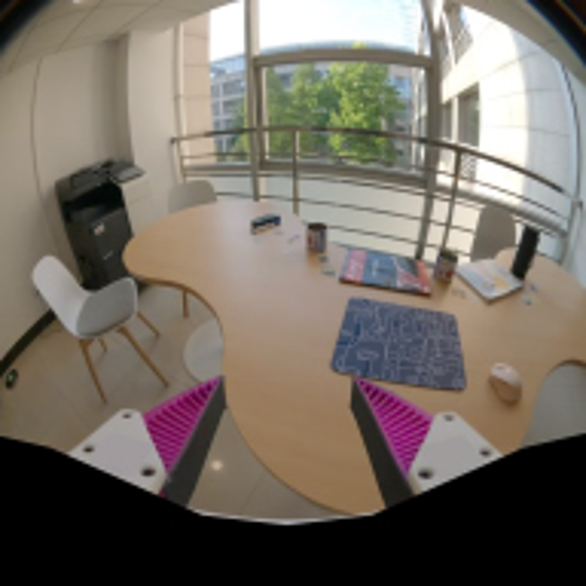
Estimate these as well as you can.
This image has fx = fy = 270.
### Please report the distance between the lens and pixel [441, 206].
Around 181.4 centimetres.

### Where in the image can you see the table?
[282, 401]

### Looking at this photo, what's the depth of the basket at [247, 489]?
I can't spot any basket.

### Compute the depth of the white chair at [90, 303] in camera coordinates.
Looks like 119.0 centimetres.

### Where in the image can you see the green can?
I don't see any green can in this image.

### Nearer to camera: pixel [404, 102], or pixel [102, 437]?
Pixel [102, 437] is the nearer one.

